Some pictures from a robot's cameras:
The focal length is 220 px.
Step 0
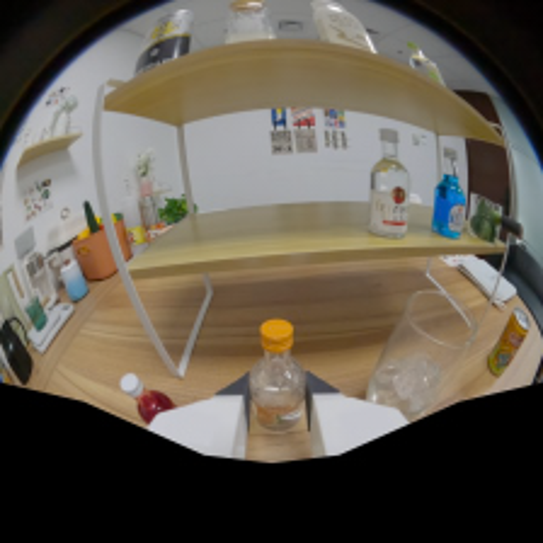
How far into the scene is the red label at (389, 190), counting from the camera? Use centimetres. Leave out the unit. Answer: 14.2
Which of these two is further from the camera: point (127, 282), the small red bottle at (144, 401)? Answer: point (127, 282)
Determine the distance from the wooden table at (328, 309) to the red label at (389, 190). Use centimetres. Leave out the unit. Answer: 22.9
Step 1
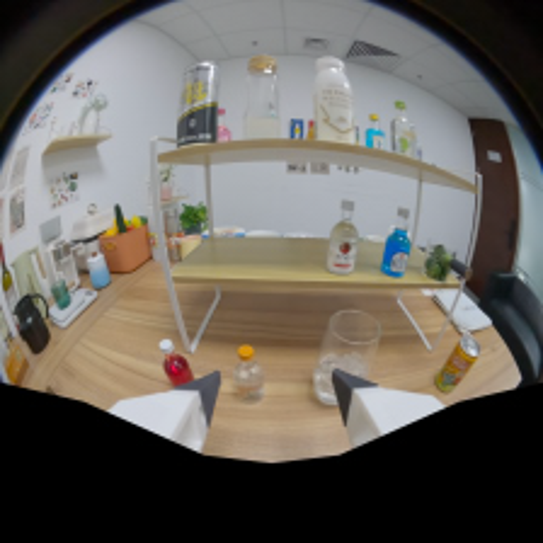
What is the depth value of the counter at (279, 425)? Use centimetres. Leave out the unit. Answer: 22.7
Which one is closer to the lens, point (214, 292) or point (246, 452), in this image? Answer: point (246, 452)
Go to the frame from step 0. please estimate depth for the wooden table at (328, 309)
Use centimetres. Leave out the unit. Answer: 33.3
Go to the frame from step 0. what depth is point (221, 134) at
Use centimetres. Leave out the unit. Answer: 157.4
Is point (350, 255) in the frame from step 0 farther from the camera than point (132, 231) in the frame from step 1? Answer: No.
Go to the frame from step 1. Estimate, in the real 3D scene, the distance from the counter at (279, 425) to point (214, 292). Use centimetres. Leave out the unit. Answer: 39.0
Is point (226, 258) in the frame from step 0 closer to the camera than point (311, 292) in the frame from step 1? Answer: Yes.
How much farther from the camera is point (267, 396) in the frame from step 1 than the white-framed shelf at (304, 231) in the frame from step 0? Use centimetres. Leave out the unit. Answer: 8.2
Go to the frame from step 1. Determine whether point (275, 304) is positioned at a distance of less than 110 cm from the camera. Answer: Yes.
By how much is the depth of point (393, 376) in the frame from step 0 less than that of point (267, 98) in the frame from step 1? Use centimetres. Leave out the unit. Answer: 7.4
